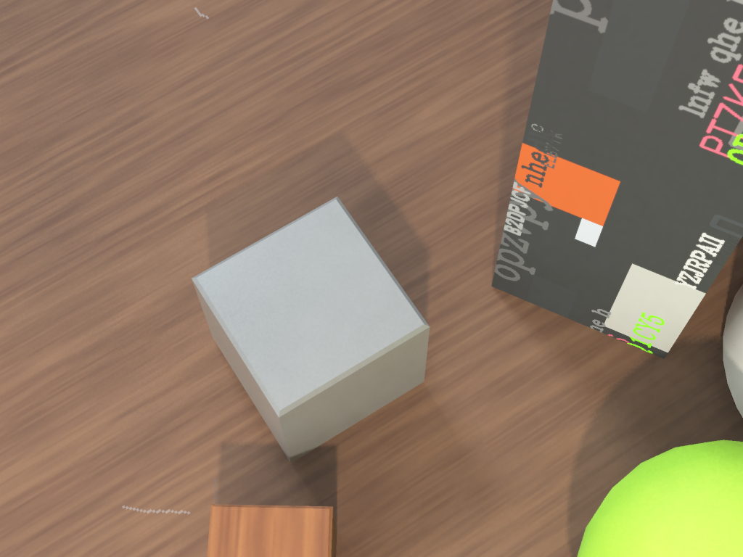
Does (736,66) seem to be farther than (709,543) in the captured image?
No

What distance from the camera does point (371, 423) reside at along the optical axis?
34.7cm

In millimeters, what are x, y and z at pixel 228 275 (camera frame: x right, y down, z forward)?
(-39, -1, 316)

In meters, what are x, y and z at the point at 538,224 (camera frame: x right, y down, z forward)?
(0.045, -0.015, 0.317)

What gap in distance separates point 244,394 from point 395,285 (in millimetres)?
66

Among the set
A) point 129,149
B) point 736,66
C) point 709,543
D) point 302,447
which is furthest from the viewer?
point 129,149

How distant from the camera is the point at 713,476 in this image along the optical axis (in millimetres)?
275

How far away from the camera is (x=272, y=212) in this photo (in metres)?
0.376

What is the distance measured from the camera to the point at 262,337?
1.013ft

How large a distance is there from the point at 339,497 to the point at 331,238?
7.6 centimetres

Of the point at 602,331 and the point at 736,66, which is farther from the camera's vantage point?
the point at 602,331

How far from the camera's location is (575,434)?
13.61 inches

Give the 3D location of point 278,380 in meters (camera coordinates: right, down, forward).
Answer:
(-0.024, 0.027, 0.304)

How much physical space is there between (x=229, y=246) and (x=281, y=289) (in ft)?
0.204

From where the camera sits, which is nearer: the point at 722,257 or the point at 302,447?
the point at 722,257

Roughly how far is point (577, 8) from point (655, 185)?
59 mm

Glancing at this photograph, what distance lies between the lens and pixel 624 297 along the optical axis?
1.087 ft

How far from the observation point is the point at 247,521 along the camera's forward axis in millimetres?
304

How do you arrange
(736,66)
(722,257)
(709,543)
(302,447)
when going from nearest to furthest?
1. (736,66)
2. (709,543)
3. (722,257)
4. (302,447)

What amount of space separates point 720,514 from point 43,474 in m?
0.191

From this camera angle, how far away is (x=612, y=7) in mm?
228

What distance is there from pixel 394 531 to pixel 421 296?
0.241 ft

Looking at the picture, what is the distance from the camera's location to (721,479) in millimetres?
274
